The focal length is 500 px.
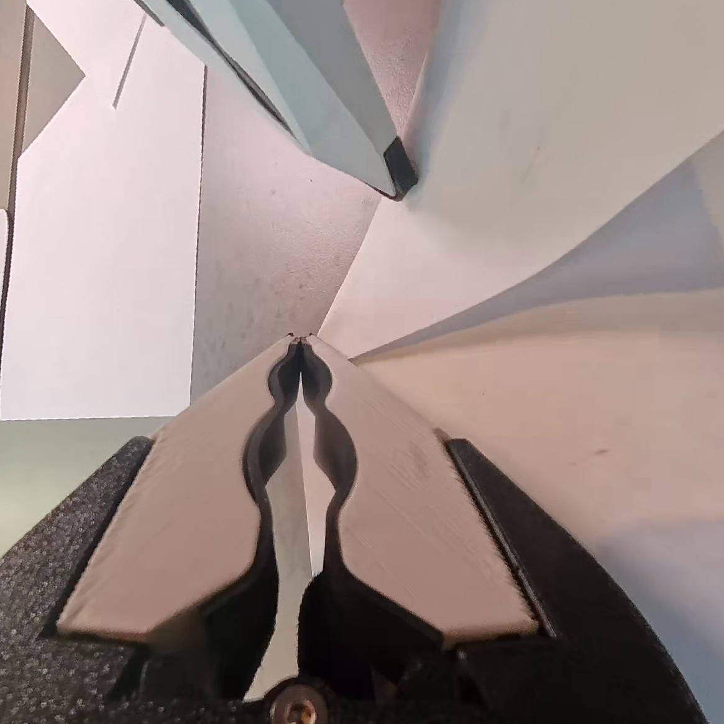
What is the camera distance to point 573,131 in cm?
11.3

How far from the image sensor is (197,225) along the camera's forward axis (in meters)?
0.21

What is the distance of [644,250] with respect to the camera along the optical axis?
0.10 meters

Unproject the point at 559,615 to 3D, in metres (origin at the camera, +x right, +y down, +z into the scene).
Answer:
(0.026, 0.034, 0.067)

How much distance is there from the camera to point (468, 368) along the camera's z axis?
0.12 metres

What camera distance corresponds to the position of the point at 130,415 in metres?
0.23

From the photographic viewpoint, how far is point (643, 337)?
0.324ft

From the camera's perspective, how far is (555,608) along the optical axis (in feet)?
0.22

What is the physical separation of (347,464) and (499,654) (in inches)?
1.73

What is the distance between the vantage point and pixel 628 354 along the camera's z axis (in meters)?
0.10

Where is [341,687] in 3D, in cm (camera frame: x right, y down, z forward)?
(-0.6, 8.7, 12.6)

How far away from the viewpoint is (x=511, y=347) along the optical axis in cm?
11.4

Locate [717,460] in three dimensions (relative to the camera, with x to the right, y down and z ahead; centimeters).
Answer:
(5.8, 1.7, 8.9)

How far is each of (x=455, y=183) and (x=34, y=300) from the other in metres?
0.33
